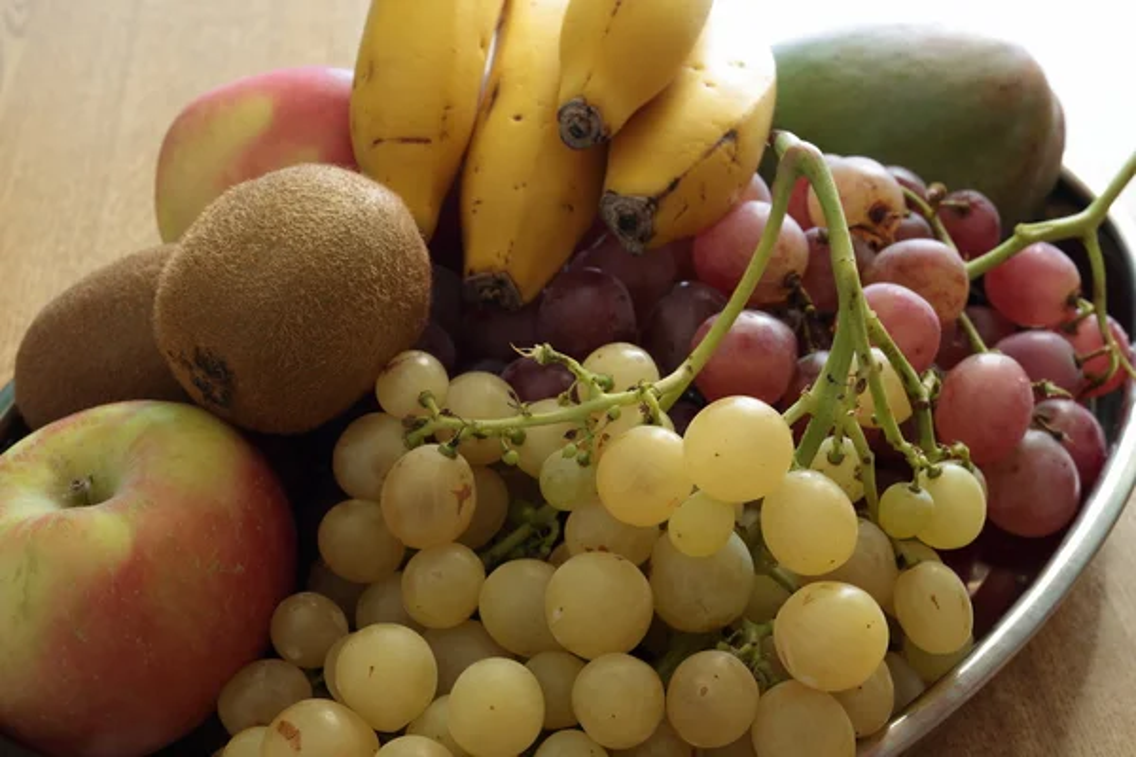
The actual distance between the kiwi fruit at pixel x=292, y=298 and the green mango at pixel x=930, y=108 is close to 20.4 cm.
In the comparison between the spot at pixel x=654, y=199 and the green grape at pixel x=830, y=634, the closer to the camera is the green grape at pixel x=830, y=634.
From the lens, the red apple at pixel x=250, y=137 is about 43.5 cm away.
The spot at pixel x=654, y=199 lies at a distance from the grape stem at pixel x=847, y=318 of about 7.2 cm.
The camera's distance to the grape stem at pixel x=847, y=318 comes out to 31.7 cm.
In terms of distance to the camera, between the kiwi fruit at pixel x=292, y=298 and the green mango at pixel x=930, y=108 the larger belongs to the green mango.
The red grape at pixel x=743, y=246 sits 38.5 cm from the camera.
